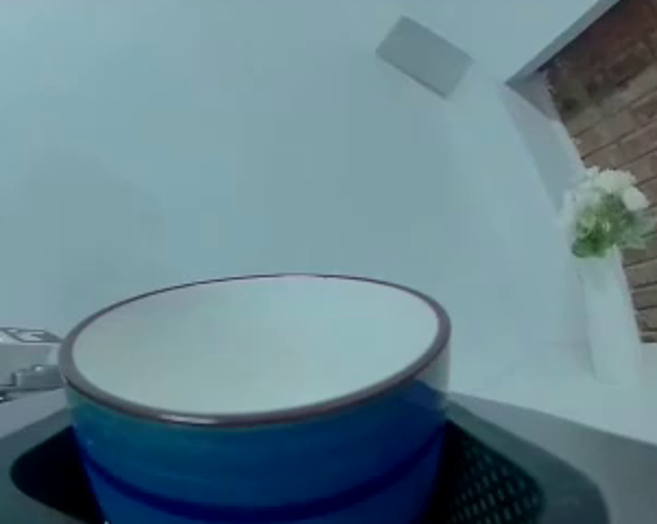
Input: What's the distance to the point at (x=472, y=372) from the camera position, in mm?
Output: 701
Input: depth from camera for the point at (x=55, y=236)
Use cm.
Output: 45.4
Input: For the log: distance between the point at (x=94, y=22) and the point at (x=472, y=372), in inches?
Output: 45.7
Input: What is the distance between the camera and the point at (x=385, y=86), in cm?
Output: 74.0
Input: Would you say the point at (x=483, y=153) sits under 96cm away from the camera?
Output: Yes.
